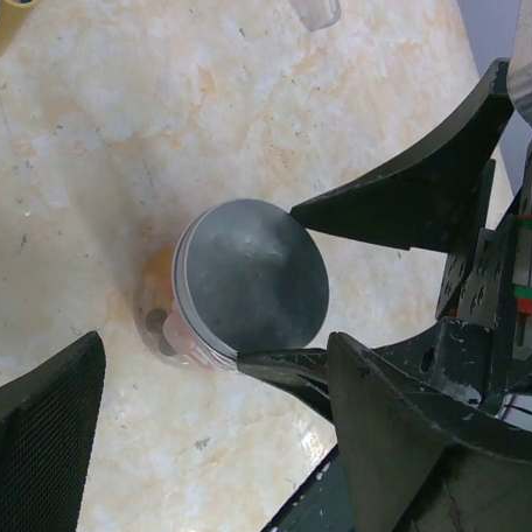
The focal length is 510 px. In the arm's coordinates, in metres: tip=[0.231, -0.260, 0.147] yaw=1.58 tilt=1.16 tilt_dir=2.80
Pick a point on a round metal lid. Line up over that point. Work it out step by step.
Round metal lid: at (250, 274)
Spot straight below the gripper: (51, 354)
Gap right in the image ~ 0.070 m
Gap up in the image ~ 0.038 m
Image right, in the arm's axes = (cos(yaw), sin(yaw)) = (cos(1.58), sin(1.58)) = (-0.009, 1.000)
Image up, in the arm's axes = (-sin(yaw), cos(yaw)) = (-1.000, -0.009)
Move = gap right * image right + gap up * image up = 0.070 * (-0.009, 1.000) + 0.038 * (-1.000, -0.009) = (-0.039, 0.070) m
Target = tip + move = (0.231, -0.260) + (-0.039, 0.070) = (0.192, -0.190) m
Length of the move = sqrt((-0.039)**2 + 0.070**2) = 0.080 m
Already lined up (within 0.02 m)? 0.080 >= 0.02, so no
